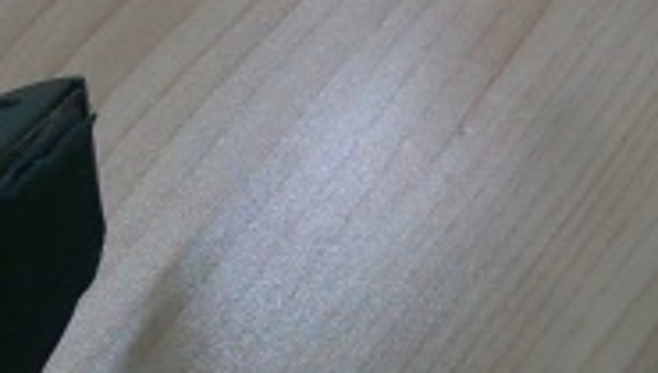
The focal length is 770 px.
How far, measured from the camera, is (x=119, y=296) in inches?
4.89

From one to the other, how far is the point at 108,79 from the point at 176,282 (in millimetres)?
40

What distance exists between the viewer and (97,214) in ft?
0.33

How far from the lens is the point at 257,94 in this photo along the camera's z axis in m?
0.14

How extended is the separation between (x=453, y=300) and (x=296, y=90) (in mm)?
46

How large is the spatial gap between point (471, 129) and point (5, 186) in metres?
0.08

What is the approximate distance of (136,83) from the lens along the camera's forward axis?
0.14 m

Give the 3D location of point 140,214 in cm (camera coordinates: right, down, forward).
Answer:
(-3.1, 0.4, 12.9)

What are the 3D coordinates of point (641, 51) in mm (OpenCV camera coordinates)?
(57, -25, 138)

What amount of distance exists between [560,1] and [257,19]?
5.7 centimetres

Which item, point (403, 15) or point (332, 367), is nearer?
point (332, 367)

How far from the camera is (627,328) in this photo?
0.391ft

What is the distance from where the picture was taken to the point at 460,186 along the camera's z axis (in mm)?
129

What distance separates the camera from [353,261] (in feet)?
0.41

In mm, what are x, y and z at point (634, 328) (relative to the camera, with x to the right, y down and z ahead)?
(47, 22, 119)

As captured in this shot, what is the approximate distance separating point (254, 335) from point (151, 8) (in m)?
0.07

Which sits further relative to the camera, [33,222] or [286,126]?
[286,126]

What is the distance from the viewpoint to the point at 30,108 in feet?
0.29

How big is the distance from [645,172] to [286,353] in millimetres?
67

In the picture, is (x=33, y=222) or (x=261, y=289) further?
(x=261, y=289)

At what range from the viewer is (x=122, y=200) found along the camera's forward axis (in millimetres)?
130

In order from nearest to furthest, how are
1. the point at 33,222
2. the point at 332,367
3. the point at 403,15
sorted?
the point at 33,222 < the point at 332,367 < the point at 403,15

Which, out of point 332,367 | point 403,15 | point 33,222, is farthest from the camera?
point 403,15
